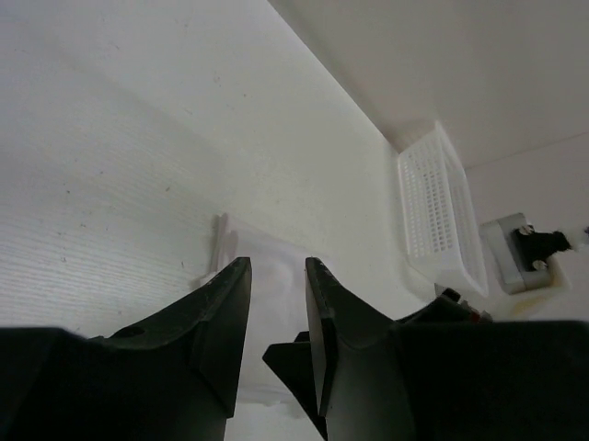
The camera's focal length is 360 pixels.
[INFO] fingertips to the white fabric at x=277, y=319 along approach axis: 3 inches
